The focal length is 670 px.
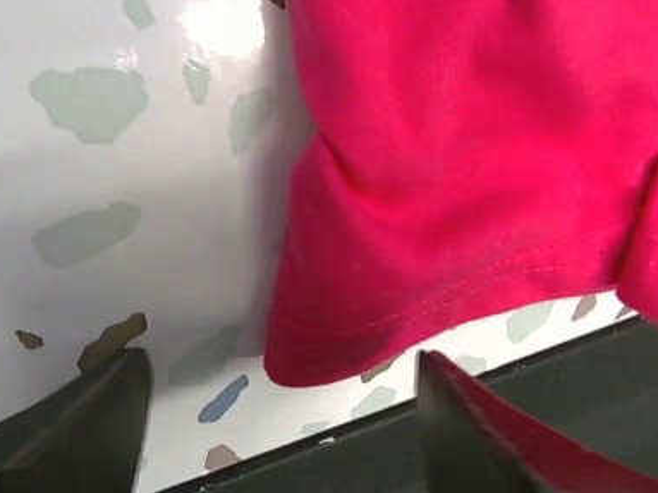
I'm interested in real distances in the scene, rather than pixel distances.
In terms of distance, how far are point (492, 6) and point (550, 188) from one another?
52mm

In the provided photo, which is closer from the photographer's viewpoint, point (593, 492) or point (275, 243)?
point (593, 492)

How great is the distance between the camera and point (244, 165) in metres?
0.14

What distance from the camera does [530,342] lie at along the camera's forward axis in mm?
209

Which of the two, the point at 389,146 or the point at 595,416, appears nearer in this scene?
the point at 389,146

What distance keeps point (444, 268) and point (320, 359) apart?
0.04 metres

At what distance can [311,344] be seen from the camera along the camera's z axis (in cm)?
15.4

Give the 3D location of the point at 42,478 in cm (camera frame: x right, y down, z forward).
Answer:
(-3.7, 3.0, 8.6)

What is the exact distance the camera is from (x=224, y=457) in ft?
0.58

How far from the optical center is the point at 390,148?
13.6cm

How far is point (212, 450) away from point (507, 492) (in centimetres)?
10.9

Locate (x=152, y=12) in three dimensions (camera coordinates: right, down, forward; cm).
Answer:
(-3.1, -4.1, 11.7)

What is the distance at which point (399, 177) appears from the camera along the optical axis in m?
0.14

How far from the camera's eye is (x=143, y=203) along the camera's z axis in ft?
0.44

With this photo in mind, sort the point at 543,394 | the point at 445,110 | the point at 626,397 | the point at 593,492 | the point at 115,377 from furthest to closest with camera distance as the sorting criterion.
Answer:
the point at 626,397 → the point at 543,394 → the point at 445,110 → the point at 115,377 → the point at 593,492

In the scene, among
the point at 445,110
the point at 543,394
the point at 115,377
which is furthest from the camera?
the point at 543,394

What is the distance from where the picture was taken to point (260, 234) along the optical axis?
0.15m

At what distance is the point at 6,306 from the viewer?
0.13 m

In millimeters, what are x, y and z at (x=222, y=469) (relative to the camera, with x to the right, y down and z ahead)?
(-28, 60, 177)

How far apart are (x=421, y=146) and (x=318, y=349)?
5.2cm

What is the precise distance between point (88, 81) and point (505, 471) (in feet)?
0.31

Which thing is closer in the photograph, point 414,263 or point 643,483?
point 643,483

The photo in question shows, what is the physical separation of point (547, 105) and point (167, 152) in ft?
0.28
